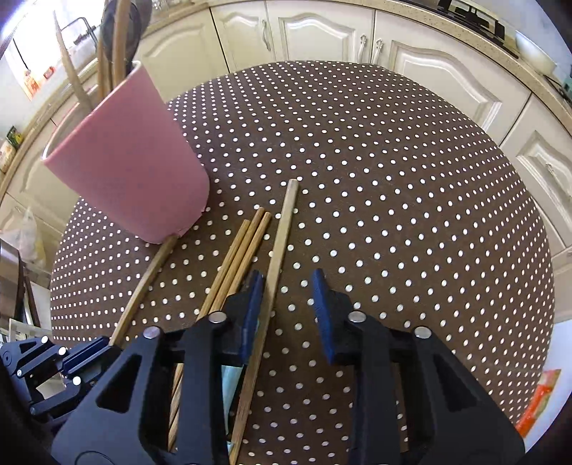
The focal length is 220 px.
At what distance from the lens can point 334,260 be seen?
4.70 inches

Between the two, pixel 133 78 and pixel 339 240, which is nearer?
pixel 133 78

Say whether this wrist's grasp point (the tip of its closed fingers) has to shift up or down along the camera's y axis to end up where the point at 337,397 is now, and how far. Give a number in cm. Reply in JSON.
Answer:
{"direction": "down", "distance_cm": 5.4}

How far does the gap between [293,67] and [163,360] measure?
0.951ft

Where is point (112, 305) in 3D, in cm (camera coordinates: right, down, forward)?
(-13.3, 6.3, 12.0)

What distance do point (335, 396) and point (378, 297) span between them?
0.059 metres

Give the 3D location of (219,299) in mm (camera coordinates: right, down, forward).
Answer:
(-38, 42, 113)

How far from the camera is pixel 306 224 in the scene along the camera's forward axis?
13.1 cm

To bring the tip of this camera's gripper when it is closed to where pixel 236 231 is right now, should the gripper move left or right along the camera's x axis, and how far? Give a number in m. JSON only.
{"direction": "left", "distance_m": 0.032}

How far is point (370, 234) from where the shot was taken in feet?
0.405

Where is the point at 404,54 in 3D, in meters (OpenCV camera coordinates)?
(0.255, -0.364, 0.324)

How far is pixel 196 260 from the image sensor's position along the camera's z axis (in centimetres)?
12.8

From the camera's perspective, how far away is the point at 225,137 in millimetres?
172

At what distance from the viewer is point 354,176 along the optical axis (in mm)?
143

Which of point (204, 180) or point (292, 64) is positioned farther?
point (292, 64)

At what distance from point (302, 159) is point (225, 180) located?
5.7 centimetres

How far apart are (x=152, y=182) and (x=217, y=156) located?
0.242 feet

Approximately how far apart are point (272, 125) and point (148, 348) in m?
0.175

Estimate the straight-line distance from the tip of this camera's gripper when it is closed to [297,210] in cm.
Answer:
4.5

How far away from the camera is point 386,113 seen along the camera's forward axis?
0.555 ft

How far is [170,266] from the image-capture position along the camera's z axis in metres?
0.129

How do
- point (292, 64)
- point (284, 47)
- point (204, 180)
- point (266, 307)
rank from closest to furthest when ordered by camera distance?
point (266, 307) < point (204, 180) < point (292, 64) < point (284, 47)

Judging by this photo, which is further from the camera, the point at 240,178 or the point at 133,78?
the point at 240,178

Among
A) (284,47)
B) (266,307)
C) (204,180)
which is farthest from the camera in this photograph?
(284,47)

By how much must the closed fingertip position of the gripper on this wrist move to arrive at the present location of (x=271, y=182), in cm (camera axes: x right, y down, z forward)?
(-1.1, -6.4, 1.7)

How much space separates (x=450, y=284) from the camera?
0.338 feet

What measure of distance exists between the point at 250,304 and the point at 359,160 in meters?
0.121
